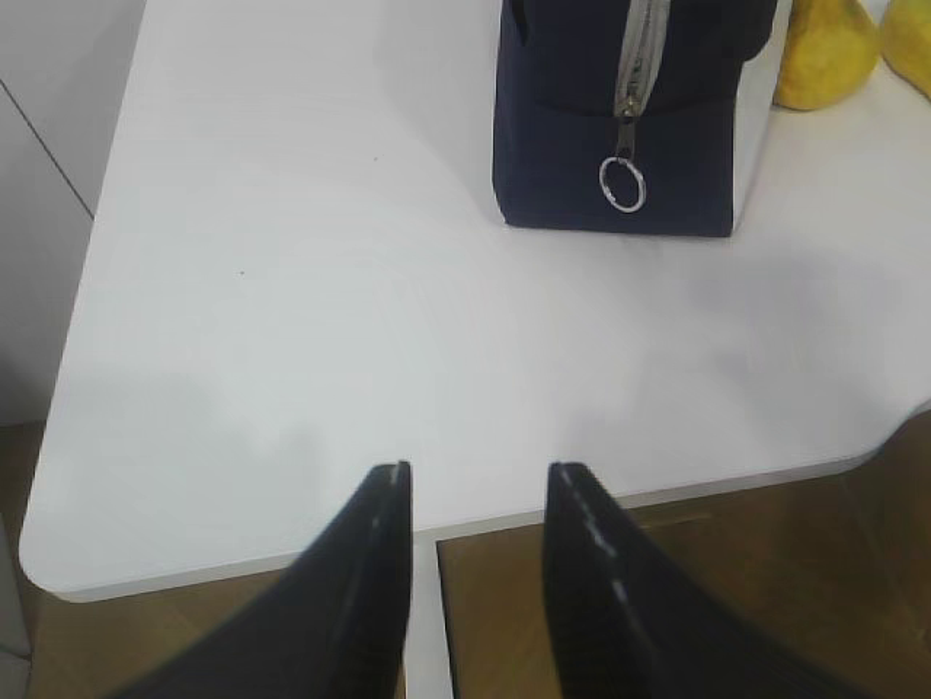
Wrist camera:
[request] where's the pear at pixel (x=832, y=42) relative to the fingertips? xyz in m, axes x right, y down, z forward
[reply] (0.221, -0.207, 0.319)
